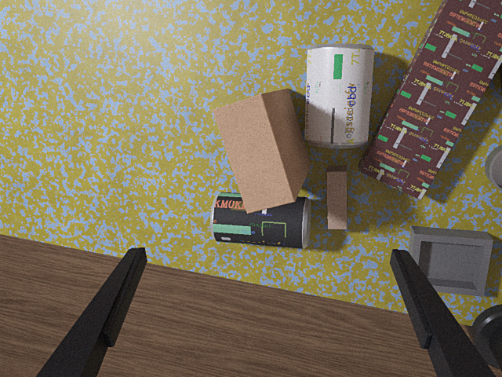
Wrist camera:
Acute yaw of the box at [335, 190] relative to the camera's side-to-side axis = 86°
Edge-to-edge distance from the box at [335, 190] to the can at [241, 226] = 0.9 inches
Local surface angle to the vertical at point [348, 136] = 66°
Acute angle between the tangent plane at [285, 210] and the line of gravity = 44°
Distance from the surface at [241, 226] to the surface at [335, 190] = 4.9 inches
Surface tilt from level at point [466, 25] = 0°
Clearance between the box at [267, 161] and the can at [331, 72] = 0.3 inches
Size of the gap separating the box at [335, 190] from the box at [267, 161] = 0.9 inches
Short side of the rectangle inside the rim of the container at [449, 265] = 2.3 inches
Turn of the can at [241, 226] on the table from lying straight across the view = 0°
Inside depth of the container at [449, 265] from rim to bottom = 0.8 inches
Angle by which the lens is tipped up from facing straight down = 20°
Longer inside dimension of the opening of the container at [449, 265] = 2.9 inches
